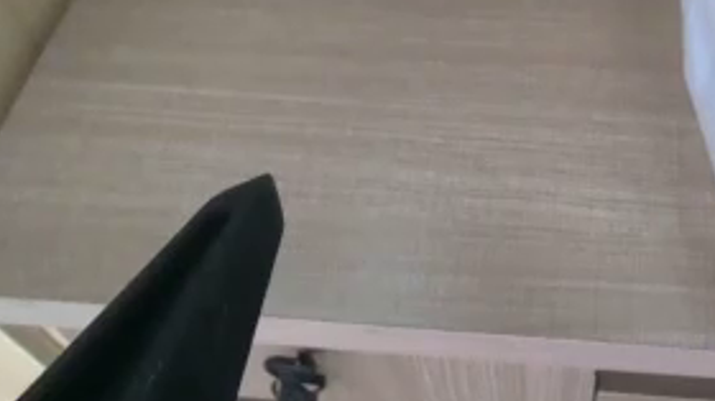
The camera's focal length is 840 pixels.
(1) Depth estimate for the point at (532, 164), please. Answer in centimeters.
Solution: ~41.2 centimeters.
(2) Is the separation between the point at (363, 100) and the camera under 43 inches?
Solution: Yep.
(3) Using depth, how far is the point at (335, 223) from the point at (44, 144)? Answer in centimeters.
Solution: ~16.0 centimeters.
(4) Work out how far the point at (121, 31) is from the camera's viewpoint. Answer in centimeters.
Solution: ~50.7 centimeters.
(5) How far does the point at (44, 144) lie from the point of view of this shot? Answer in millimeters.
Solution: ~467 millimeters.
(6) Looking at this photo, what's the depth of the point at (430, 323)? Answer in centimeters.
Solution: ~36.9 centimeters.
